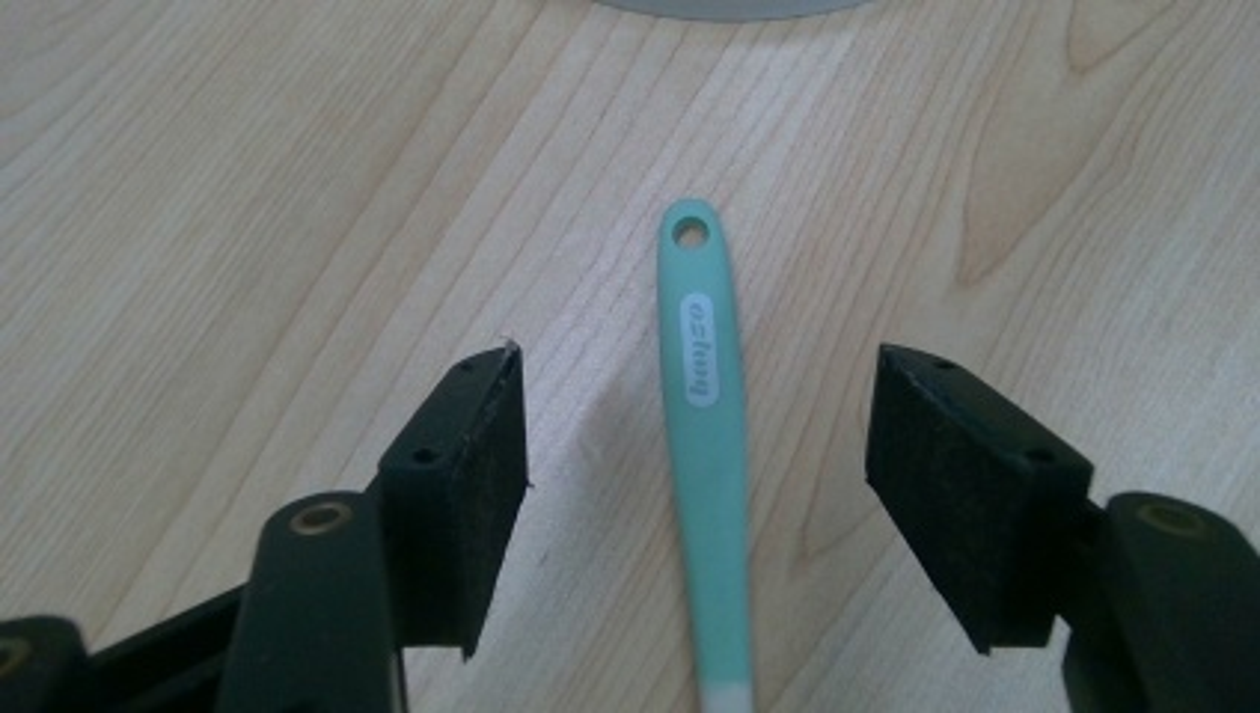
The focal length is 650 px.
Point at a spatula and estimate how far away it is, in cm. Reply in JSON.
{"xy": [708, 432], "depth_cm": 13.8}
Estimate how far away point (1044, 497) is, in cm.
6.7
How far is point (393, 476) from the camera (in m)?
0.068
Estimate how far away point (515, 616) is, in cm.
14.7
